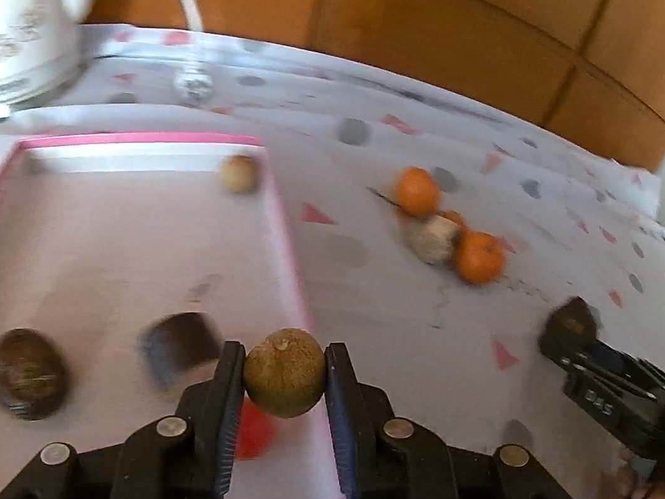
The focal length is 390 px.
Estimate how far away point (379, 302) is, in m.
0.232
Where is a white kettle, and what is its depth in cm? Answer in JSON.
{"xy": [3, 27], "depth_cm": 23.6}
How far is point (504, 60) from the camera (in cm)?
42.1
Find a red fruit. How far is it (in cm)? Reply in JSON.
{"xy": [256, 431], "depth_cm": 14.4}
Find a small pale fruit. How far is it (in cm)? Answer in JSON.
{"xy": [239, 173], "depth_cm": 25.3}
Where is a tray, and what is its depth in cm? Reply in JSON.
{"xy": [286, 247], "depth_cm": 20.3}
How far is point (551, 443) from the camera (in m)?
0.180
